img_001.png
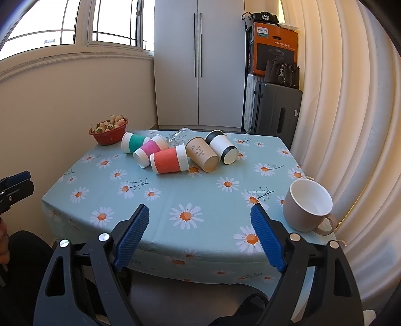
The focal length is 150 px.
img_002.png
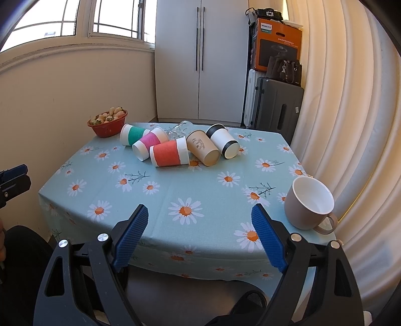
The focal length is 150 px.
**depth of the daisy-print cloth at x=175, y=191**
0.326 m

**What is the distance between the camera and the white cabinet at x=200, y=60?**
1.335 m

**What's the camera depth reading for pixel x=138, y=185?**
0.335 m

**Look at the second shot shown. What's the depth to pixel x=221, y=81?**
1.448 m

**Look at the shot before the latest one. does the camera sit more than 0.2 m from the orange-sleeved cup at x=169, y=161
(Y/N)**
Y

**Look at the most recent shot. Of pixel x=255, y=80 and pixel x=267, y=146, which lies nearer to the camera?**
Pixel x=267, y=146

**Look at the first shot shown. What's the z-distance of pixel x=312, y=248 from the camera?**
0.062 m

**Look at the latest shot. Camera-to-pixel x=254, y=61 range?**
1.100 m

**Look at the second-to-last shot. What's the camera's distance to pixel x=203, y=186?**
0.362 m

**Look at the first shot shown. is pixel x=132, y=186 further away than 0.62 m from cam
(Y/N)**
N

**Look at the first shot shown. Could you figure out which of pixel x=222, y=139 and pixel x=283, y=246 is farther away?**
Pixel x=222, y=139

